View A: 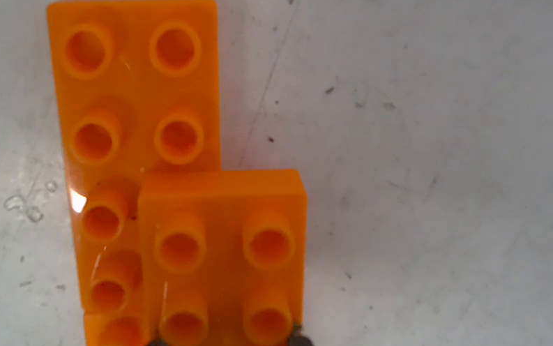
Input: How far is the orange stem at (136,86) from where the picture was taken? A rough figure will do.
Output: 8 cm
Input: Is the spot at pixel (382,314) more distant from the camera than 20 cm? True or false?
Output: false
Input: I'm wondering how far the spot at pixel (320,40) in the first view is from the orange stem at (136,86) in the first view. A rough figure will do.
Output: 4 cm
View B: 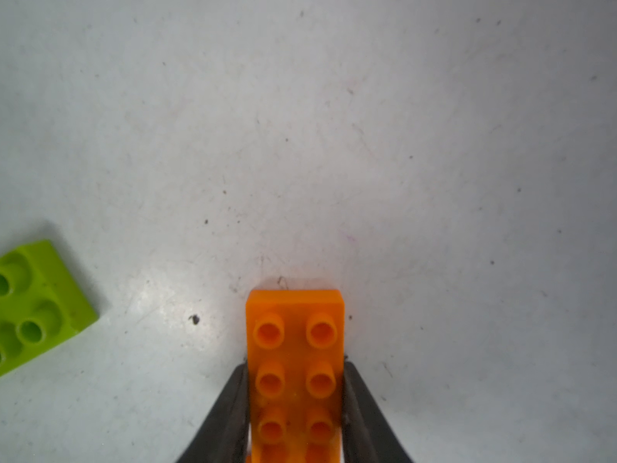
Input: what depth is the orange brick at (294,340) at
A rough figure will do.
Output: 8 cm
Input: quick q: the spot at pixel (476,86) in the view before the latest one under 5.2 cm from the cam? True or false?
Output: false
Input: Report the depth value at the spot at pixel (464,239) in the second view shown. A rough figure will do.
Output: 9 cm
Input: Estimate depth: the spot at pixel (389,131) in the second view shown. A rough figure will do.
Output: 8 cm
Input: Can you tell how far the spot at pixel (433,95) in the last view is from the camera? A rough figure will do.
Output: 8 cm
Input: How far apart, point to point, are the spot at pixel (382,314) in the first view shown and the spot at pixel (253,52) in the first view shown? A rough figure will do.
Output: 7 cm
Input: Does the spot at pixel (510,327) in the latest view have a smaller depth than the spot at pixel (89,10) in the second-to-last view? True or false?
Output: false
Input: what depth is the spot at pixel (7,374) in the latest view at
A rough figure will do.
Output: 9 cm
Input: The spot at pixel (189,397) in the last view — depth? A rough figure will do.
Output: 10 cm
